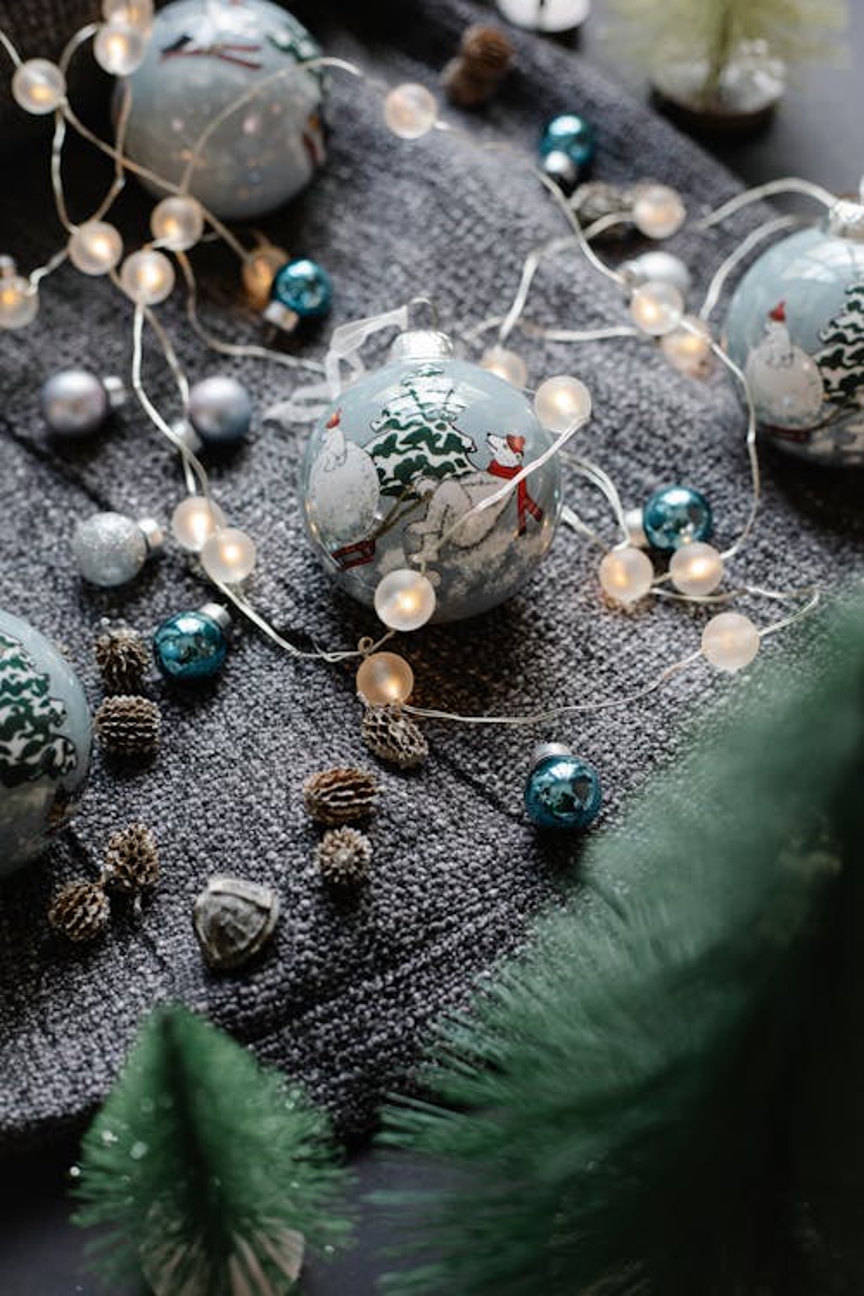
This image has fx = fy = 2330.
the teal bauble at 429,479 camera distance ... 0.68 meters.
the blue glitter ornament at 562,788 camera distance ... 0.68 meters.
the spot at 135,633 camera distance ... 0.73 meters.
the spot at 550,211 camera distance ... 0.83 meters.
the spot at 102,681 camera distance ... 0.72 meters.
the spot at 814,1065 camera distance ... 0.53 meters.
